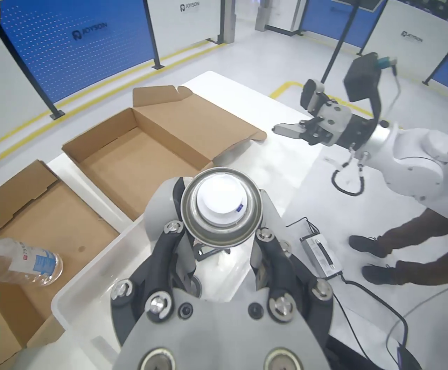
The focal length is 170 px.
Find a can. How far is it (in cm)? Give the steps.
Location: (221, 206)
Edge pixels: (180, 207), (262, 207)
Size in the image = 262 − 180 = 82 px
Actual size ≈ 4.9 cm
Distance = focal length × actual size ÷ size in the image = 170 × 4.9 ÷ 82 = 10.2 cm
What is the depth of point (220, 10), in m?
2.580
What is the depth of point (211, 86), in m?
0.691
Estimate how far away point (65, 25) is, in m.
1.407
